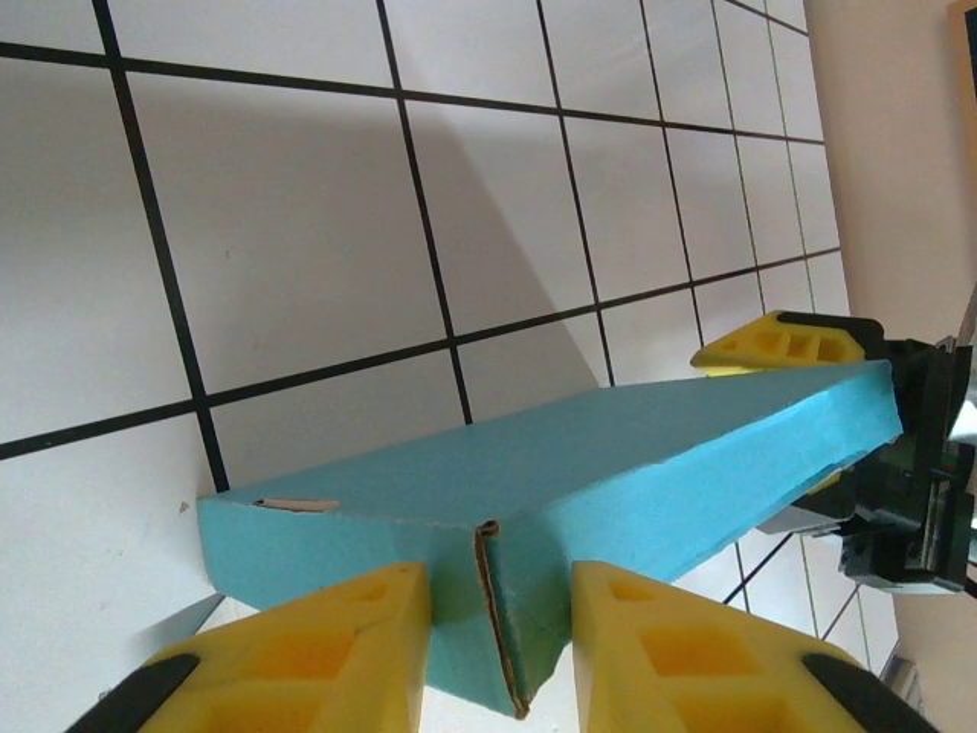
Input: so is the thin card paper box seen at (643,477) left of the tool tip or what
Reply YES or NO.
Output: NO.
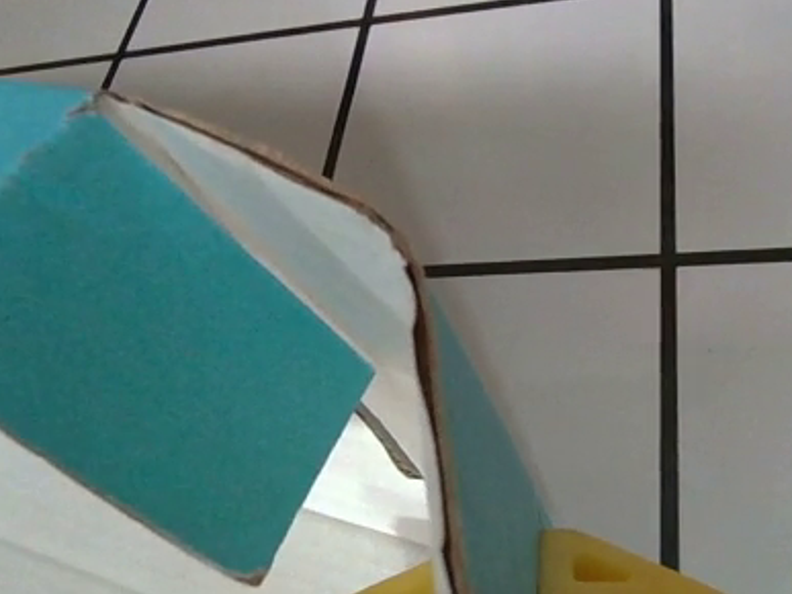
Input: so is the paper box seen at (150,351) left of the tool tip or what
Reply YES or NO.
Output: YES.
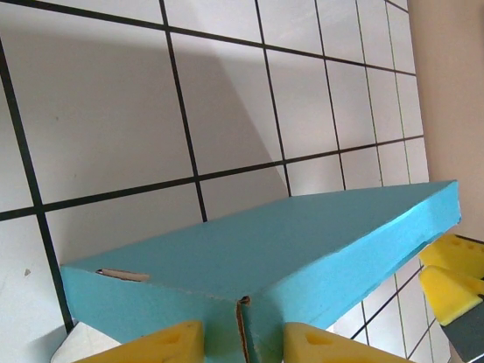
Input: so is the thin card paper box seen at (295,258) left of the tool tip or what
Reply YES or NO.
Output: NO.
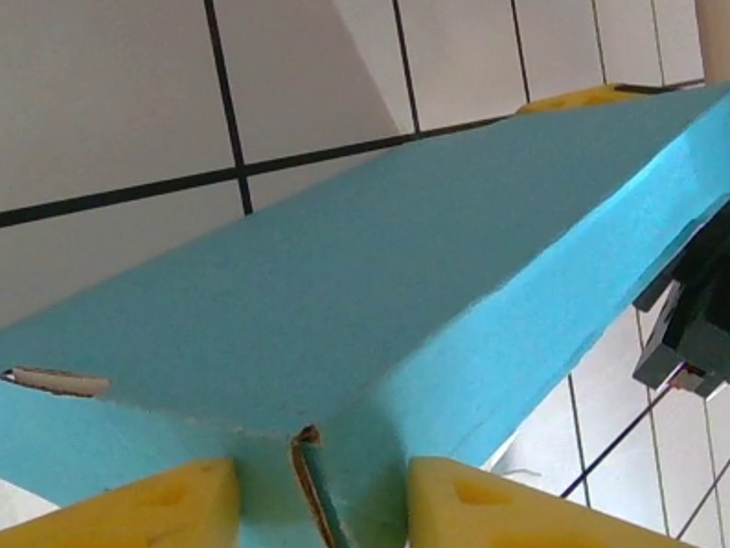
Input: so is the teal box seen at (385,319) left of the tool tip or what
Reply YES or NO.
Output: NO.
